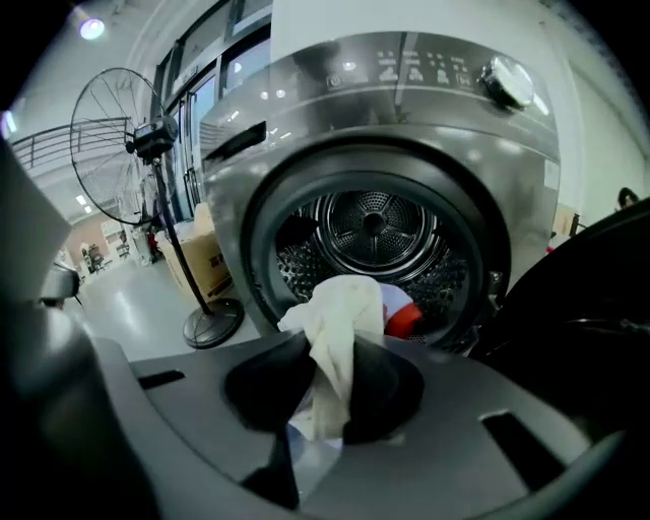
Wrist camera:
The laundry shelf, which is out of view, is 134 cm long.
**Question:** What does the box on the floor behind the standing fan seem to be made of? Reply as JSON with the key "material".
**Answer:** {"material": "cardboard"}

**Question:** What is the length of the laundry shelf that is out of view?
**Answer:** 134 cm

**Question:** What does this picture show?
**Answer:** A gripper holds a pale cloth in front of an open front-loading laundry machine, with a standing fan and a bright indoor space in the background.

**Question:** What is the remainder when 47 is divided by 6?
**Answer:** The remainder is 5.

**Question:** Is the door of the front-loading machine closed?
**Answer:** No, the door is open.

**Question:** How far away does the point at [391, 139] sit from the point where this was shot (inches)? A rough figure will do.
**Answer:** 5 in

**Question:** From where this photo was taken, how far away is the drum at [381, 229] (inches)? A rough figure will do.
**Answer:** 25 in

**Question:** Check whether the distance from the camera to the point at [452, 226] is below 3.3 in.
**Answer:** no

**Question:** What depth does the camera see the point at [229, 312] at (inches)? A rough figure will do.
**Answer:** 32 in

